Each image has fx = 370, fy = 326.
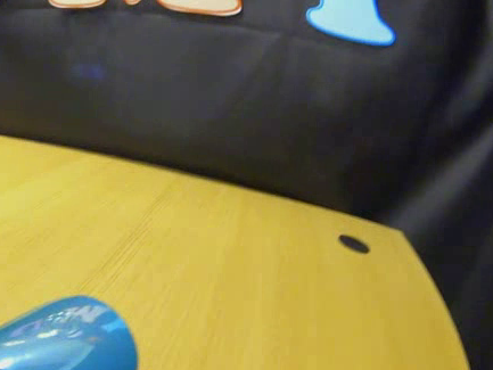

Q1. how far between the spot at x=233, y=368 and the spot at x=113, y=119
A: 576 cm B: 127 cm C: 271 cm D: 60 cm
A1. D

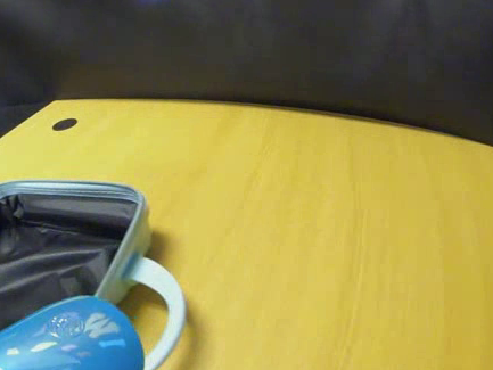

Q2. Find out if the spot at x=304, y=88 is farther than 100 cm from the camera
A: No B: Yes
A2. A

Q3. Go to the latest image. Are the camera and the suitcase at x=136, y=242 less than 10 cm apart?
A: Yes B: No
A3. B

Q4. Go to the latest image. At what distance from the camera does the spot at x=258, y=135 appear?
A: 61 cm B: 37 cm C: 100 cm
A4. A

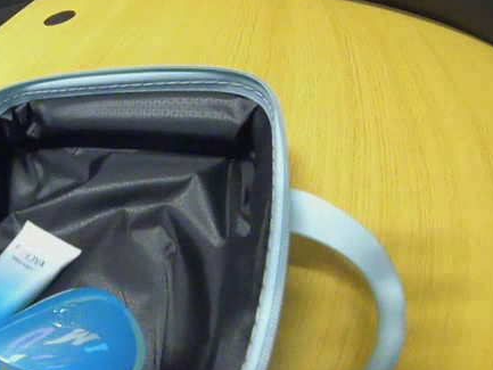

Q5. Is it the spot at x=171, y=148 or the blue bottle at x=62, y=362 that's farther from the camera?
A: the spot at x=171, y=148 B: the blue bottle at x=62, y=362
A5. A

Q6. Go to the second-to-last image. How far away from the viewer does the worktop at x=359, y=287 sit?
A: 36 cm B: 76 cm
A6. A

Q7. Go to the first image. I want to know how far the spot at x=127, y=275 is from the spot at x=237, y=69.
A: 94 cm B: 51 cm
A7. B

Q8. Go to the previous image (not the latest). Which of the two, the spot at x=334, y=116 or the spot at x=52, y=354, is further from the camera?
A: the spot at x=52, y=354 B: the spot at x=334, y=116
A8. B

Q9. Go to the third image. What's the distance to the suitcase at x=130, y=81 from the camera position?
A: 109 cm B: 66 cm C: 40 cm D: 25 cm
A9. D

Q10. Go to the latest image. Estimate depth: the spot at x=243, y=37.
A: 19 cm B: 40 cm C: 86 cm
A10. B

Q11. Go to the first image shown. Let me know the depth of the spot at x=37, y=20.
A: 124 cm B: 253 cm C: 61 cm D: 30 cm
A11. C

